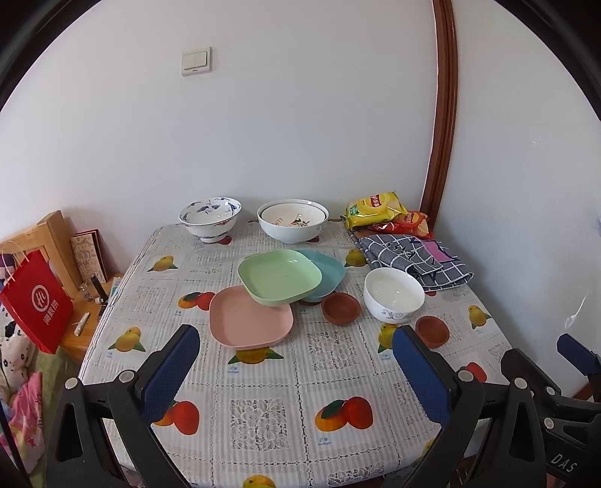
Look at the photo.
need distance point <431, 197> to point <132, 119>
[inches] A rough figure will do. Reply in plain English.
The Euclidean distance from point <431, 197> to point <132, 119> measures 43 inches.
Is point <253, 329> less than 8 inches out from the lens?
no
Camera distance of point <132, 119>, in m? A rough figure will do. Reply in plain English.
From the viewpoint of this photo, point <132, 119> is 0.49 metres away.
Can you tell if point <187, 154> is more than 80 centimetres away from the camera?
no
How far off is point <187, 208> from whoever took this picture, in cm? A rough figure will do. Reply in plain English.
Point <187, 208> lies at roughly 62 centimetres from the camera.
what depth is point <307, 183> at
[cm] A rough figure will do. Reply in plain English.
From where the picture was taken, point <307, 183> is about 71 centimetres away.
